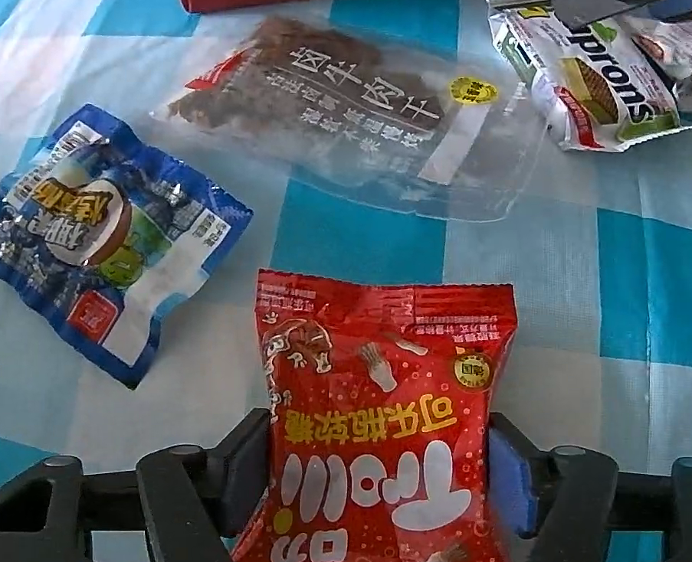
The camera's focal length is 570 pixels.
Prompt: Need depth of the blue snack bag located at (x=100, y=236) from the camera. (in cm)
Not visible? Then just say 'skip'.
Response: about 16.9 cm

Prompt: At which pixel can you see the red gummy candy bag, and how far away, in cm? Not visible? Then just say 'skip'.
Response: (x=385, y=426), 14.0 cm

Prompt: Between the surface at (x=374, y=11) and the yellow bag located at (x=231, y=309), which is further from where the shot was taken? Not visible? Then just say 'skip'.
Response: skip

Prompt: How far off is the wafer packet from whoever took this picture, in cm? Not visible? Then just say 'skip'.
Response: about 19.5 cm

